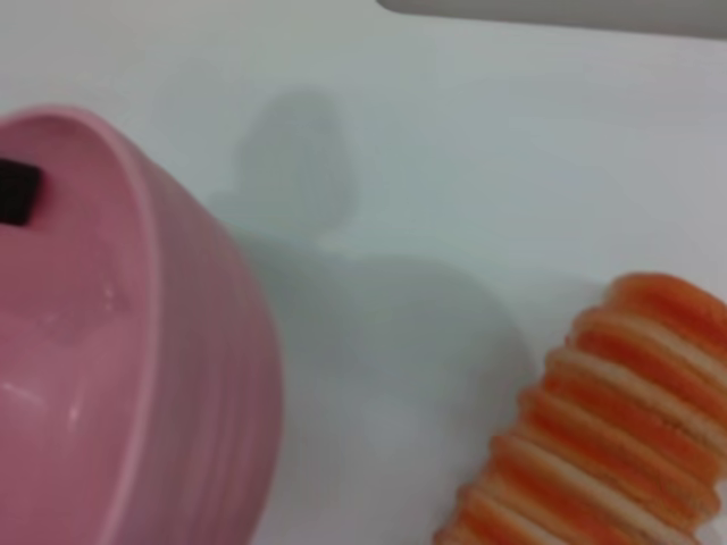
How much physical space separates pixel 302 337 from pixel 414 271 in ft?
0.167

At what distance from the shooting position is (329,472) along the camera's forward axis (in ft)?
0.774

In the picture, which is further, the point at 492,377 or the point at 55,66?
the point at 55,66

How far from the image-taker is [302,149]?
330 millimetres

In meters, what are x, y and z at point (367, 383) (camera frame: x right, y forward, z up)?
(-0.001, 0.249, -0.040)

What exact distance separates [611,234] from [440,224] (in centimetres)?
6.5

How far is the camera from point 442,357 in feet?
0.803

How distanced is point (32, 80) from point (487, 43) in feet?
1.004

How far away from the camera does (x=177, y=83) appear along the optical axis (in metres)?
0.394

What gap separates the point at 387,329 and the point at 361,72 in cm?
15.0

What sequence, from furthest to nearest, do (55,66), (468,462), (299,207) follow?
(55,66) → (299,207) → (468,462)

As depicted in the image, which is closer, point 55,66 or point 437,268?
point 437,268

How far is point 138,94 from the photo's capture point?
40.2cm

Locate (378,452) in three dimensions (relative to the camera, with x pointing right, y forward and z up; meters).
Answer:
(0.003, 0.234, -0.061)

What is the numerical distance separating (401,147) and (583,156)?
7.9cm

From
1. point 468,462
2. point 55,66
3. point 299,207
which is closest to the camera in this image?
point 468,462

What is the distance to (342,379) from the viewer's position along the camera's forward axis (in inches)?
10.00

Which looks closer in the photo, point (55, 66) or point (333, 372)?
point (333, 372)

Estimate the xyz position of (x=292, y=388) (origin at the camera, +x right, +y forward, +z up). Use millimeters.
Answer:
(-30, 259, -43)

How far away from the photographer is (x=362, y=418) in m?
0.243

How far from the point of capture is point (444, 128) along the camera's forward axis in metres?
0.305

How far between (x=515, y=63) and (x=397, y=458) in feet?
0.608

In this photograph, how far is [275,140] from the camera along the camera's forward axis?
34.0 cm
